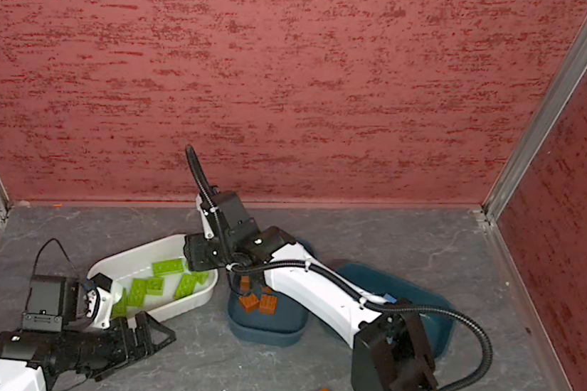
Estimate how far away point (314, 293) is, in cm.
68.4
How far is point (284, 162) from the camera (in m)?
1.187
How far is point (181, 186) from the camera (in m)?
1.250
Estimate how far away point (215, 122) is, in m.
1.096
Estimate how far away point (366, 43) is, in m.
0.959
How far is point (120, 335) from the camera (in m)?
0.725
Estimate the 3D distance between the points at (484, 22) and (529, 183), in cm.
41.5
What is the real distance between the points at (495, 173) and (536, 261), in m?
0.231
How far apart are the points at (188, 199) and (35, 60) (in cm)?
46.7
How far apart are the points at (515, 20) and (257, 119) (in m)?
0.503
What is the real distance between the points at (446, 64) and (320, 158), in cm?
31.1
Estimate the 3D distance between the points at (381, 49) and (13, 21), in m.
0.682
